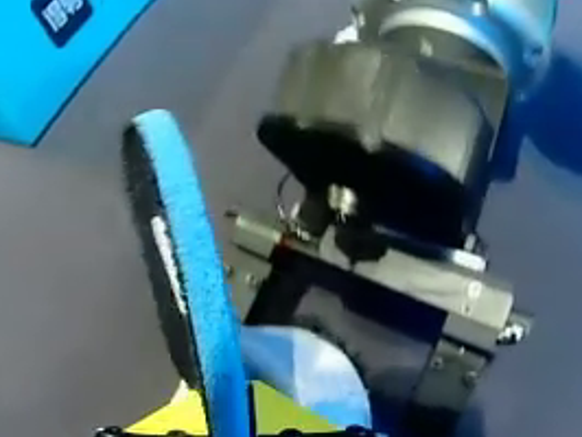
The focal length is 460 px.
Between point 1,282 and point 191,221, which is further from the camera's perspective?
point 1,282

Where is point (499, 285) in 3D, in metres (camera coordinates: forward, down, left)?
(0.147, 0.023, -0.072)

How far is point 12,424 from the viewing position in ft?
0.752

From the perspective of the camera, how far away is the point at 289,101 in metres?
0.117

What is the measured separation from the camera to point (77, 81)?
378 mm

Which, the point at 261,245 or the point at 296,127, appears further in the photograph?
the point at 261,245

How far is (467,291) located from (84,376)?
0.214 metres

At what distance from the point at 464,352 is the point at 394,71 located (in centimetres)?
10.2

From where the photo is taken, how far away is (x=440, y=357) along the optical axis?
0.513 feet

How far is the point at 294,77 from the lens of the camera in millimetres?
119

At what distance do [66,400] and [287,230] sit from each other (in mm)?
171

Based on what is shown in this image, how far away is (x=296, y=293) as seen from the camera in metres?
0.251

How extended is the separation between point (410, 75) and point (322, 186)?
4.7 centimetres

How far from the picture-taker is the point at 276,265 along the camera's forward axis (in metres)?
0.198

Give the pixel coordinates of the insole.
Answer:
[180, 241]

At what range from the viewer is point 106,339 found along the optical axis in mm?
252

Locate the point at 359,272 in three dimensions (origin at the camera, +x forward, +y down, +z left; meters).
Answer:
(0.165, 0.019, -0.025)

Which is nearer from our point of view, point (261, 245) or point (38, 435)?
point (261, 245)
